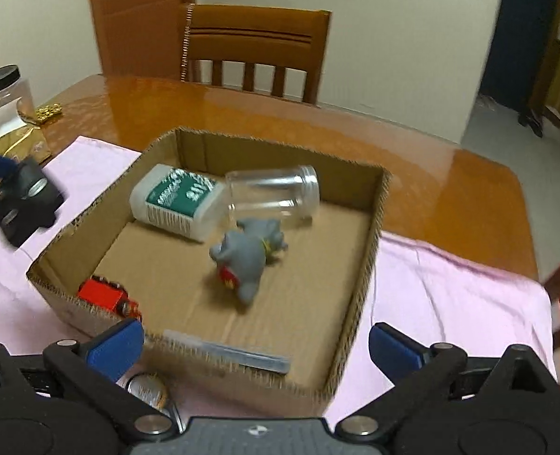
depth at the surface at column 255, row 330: 27.8 cm
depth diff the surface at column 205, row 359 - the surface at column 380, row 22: -144.5 cm
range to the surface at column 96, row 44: 132.7 cm
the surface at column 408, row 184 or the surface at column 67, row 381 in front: the surface at column 67, row 381
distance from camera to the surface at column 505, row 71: 272.9 cm
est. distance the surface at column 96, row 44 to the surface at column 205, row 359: 169.0 cm
